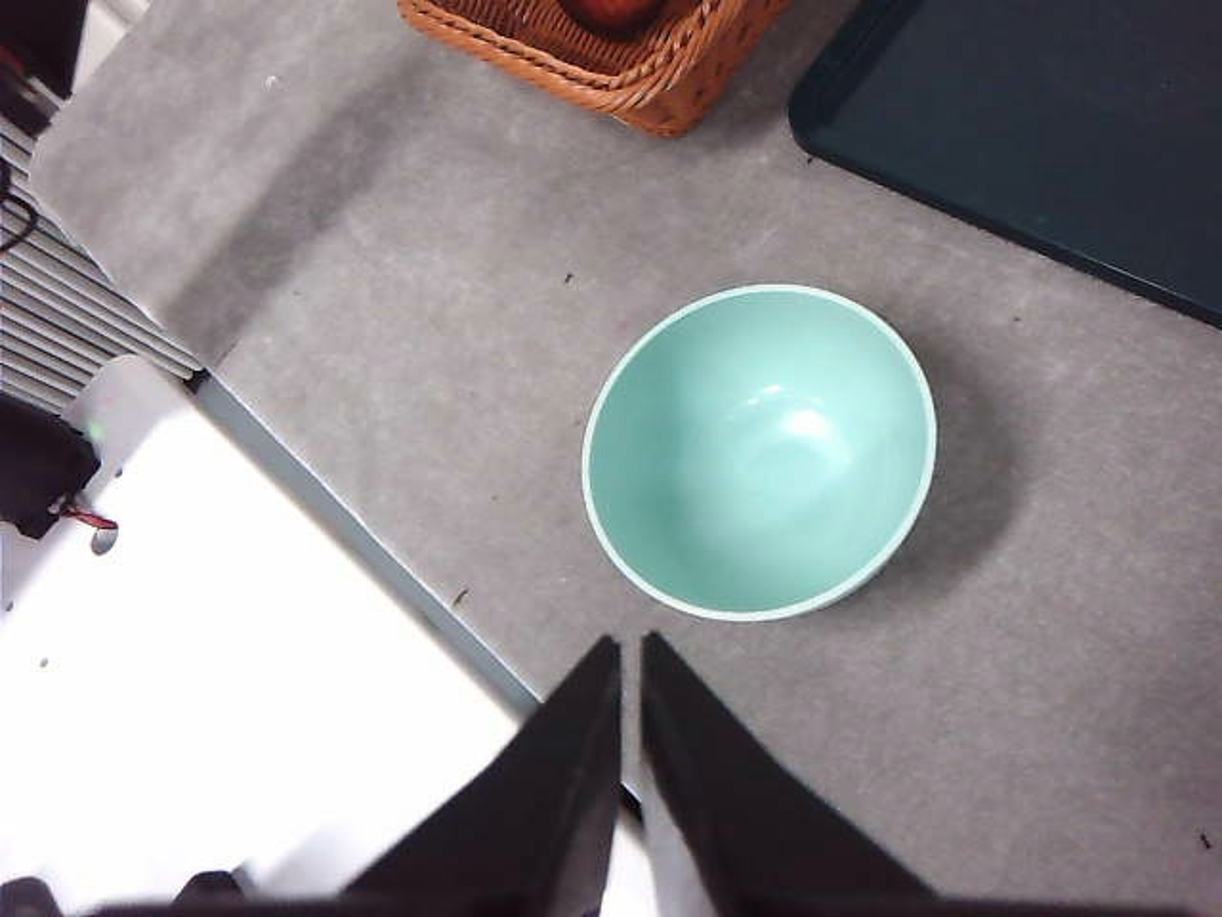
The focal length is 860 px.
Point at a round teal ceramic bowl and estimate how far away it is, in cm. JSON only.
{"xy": [760, 449], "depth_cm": 33.6}
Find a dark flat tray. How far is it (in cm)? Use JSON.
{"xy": [1030, 115], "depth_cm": 34.8}
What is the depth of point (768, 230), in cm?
37.9
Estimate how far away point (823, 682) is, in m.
0.304
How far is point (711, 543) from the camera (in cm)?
32.5
